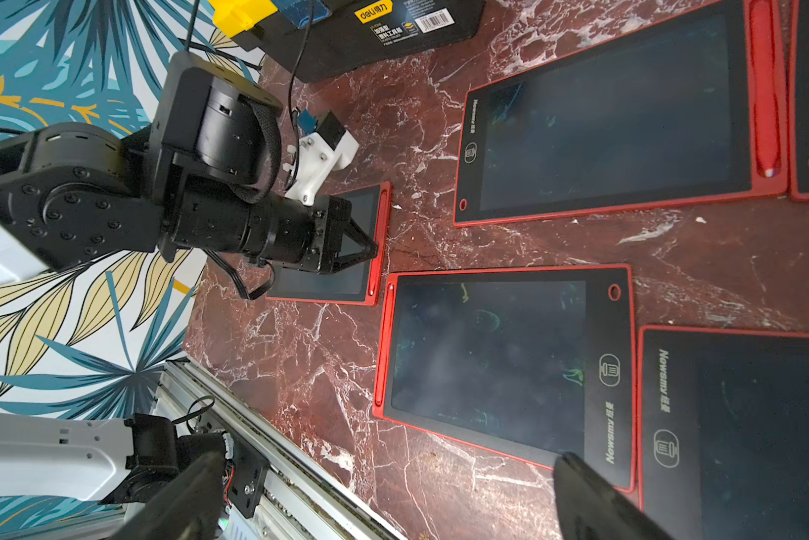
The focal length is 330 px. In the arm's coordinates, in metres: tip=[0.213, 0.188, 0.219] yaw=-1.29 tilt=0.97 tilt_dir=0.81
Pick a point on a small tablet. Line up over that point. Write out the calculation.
Small tablet: at (507, 351)
Spot straight below the gripper: (549, 430)
Gap right in the picture: about -0.024 m
Gap up in the picture: about 0.057 m
Picture right, in the arm's axes = (cos(yaw), sin(yaw)) = (cos(-1.29), sin(-1.29)) = (0.277, -0.961)
Picture up, in the arm's axes = (-sin(yaw), cos(yaw)) = (0.961, 0.277)
Move = gap right * picture right + gap up * picture up = -0.024 * (0.277, -0.961) + 0.057 * (0.961, 0.277) = (0.048, 0.039) m
Target = tip + move = (0.213, 0.188) + (0.048, 0.039) = (0.261, 0.227) m
Length of the move = sqrt(0.048^2 + 0.039^2) = 0.062 m
Lined up already (within 0.02 m)? 0.062 >= 0.02, so no
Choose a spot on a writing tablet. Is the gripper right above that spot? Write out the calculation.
Writing tablet: at (649, 120)
Spot straight below the gripper: (549, 430)
Gap right in the picture: about 0.103 m
Gap up in the picture: about 0.208 m
Picture right, in the arm's axes = (cos(yaw), sin(yaw)) = (cos(-1.29), sin(-1.29)) = (0.277, -0.961)
Picture up, in the arm's axes = (-sin(yaw), cos(yaw)) = (0.961, 0.277)
Move = gap right * picture right + gap up * picture up = 0.103 * (0.277, -0.961) + 0.208 * (0.961, 0.277) = (0.228, -0.041) m
Target = tip + move = (0.213, 0.188) + (0.228, -0.041) = (0.441, 0.147) m
Length of the move = sqrt(0.228^2 + (-0.041)^2) = 0.232 m
Lined up (within 0.02 m)? 0.232 >= 0.02, so no
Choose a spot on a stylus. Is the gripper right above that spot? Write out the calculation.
Stylus: at (761, 7)
Spot straight below the gripper: (549, 430)
Gap right in the picture: about 0.172 m
Gap up in the picture: about 0.255 m
Picture right, in the arm's axes = (cos(yaw), sin(yaw)) = (cos(-1.29), sin(-1.29)) = (0.277, -0.961)
Picture up, in the arm's axes = (-sin(yaw), cos(yaw)) = (0.961, 0.277)
Move = gap right * picture right + gap up * picture up = 0.172 * (0.277, -0.961) + 0.255 * (0.961, 0.277) = (0.293, -0.095) m
Target = tip + move = (0.213, 0.188) + (0.293, -0.095) = (0.506, 0.093) m
Length of the move = sqrt(0.293^2 + (-0.095)^2) = 0.308 m
Lined up (within 0.02 m)? 0.308 >= 0.02, so no
